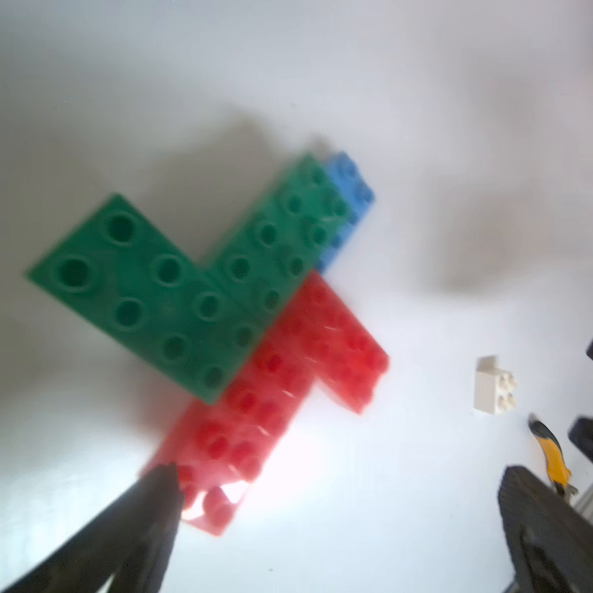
- jaws-to-red studded plastic brick seen at [317, 328] translation: left 1.0 cm / up 1.2 cm / forward 5.8 cm
- jaws-to-green brick seen at [116, 270] translation: left 6.4 cm / up 5.1 cm / forward 2.5 cm
- jaws-to-blue brick seen at [357, 192] translation: right 0.8 cm / up 5.5 cm / forward 11.1 cm
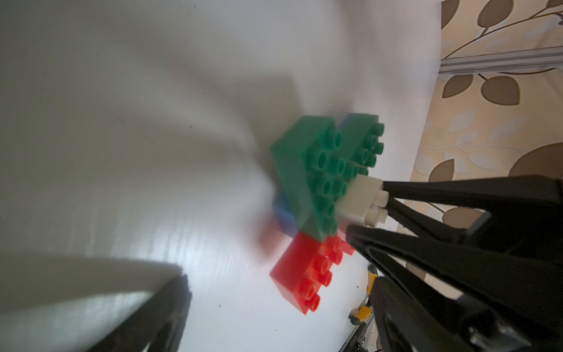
- jaws-to-green brick seen at [317, 167] translation: right 1.8 cm / up 4.6 cm / forward 2.7 cm
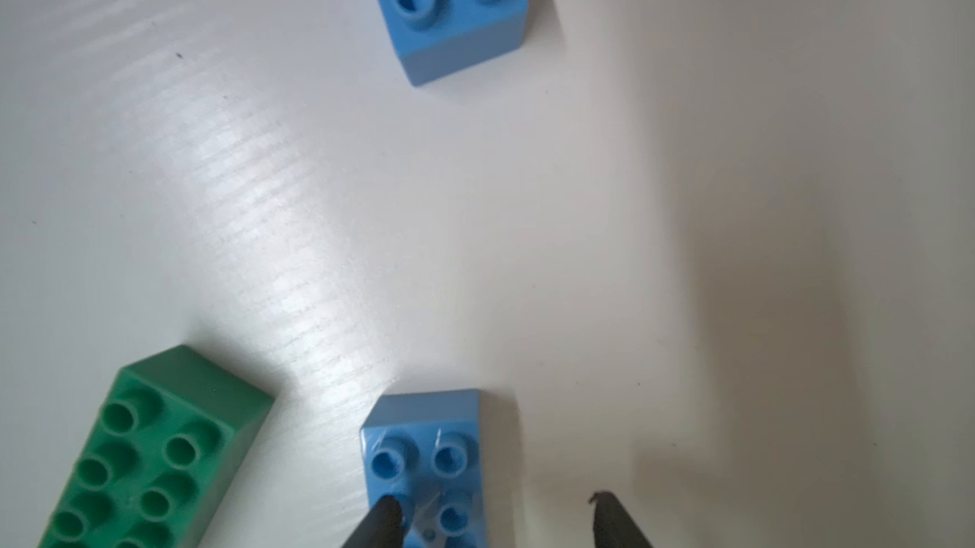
- jaws-to-blue brick seen at [455, 21] translation: left 0.8 cm / up 10.4 cm / forward 3.9 cm
